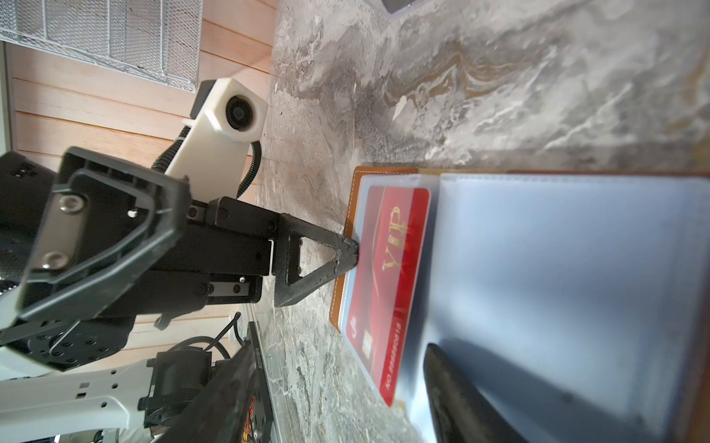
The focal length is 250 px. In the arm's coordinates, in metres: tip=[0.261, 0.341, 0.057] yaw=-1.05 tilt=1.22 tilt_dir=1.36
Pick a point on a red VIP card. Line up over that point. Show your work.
Red VIP card: at (395, 206)
Where the gripper would land: (394, 348)
Gap right in the image ≈ 0.006 m
Gap up in the image ≈ 0.058 m
Image right, in the arm's axes = (cos(yaw), sin(yaw)) = (cos(-1.05), sin(-1.05)) = (0.498, -0.867)
Image up, in the arm's axes = (-sin(yaw), cos(yaw)) = (0.867, 0.498)
Move = gap right · image right + gap up · image up = 0.006 · (0.498, -0.867) + 0.058 · (0.867, 0.498) = (0.053, 0.024) m
Target = tip + move = (0.261, 0.341) + (0.053, 0.024) = (0.314, 0.365) m
Distance to move = √(0.053² + 0.024²) = 0.058 m
Lined up to begin with (within 0.02 m)? 0.058 ≥ 0.02, so no
